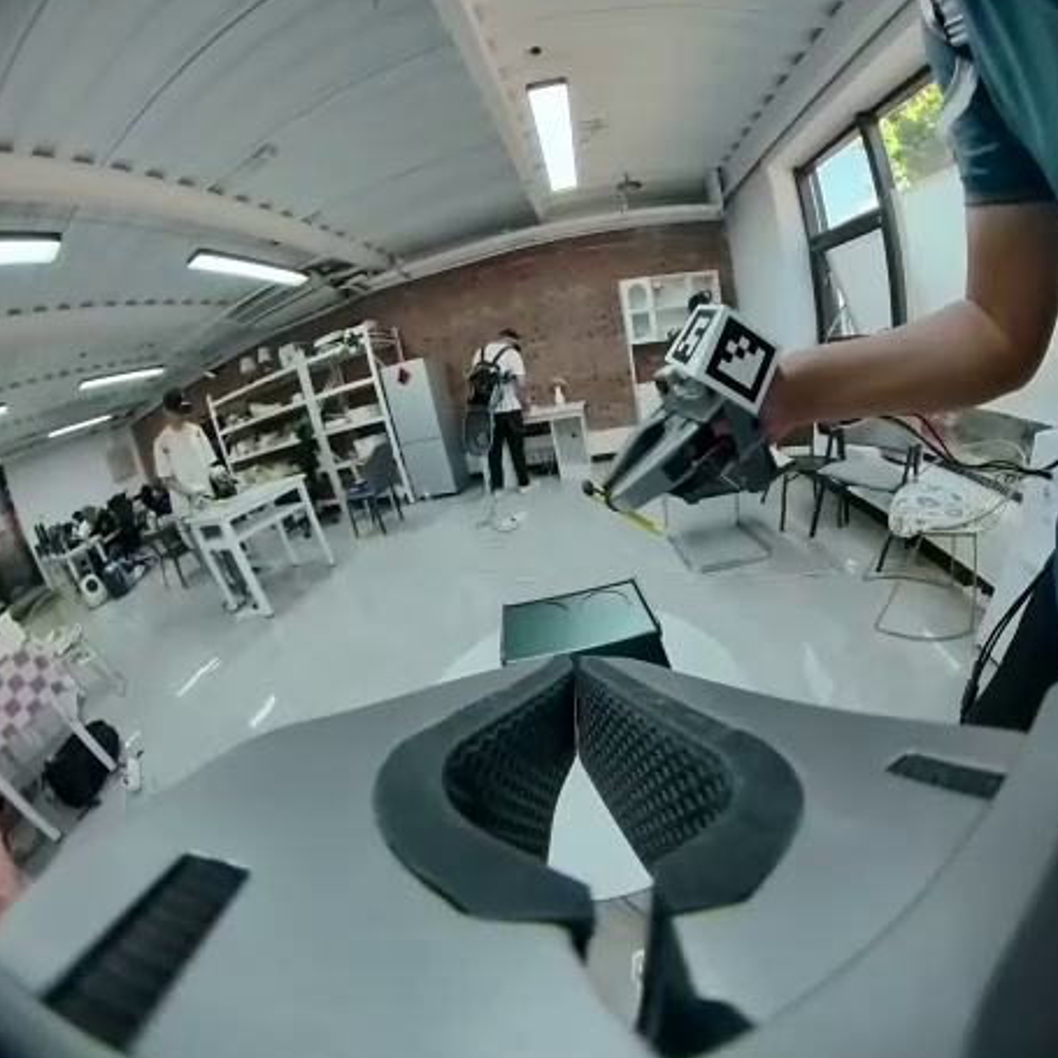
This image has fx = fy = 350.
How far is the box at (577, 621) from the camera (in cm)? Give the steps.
Actual span ≈ 26.8 cm
Edges: (503, 621), (659, 623)
Apparent span = √((659 - 503)² + (623 - 621)²) = 156 px
Distance = focal length × actual span / apparent span = 350 × 26.8 / 156 = 60.1 cm
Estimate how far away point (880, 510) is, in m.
2.032
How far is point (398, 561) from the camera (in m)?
2.650
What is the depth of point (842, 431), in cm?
197.3
